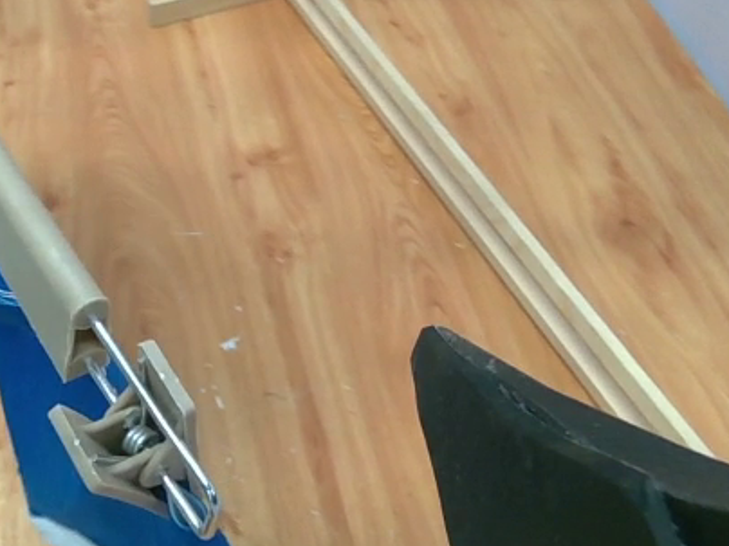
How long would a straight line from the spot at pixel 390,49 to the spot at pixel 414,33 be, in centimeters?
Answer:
~3.4 centimeters
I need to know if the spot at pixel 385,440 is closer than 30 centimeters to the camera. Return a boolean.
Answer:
false
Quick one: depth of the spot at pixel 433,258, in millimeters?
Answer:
~585 millimeters
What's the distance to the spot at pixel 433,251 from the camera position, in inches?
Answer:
~23.2 inches
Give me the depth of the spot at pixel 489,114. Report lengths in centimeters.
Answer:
~68.1 centimeters
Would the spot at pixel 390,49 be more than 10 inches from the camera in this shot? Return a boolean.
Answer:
true
